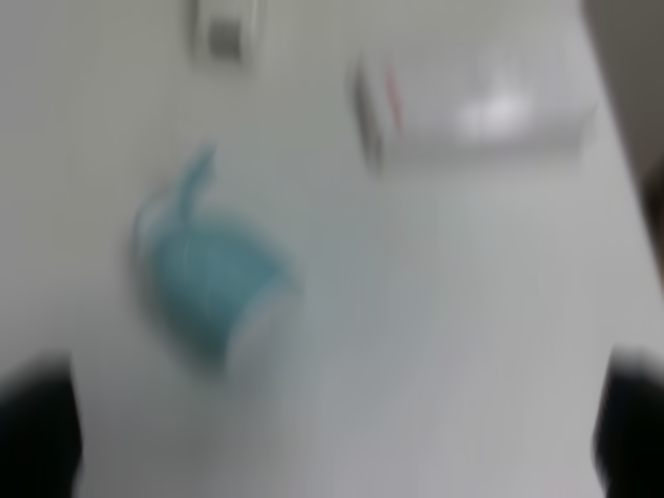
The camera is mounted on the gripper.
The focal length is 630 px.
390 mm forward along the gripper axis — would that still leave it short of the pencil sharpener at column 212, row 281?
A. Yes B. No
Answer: B.
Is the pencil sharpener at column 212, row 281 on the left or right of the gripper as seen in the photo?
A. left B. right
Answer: A.
